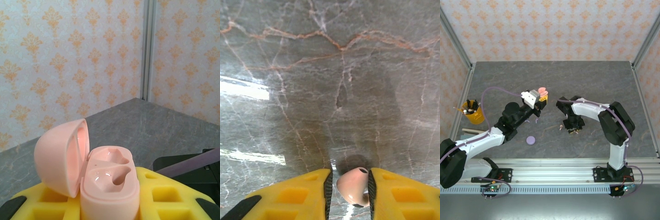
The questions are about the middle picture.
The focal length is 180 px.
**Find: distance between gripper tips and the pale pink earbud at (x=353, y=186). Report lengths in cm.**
0.8 cm.

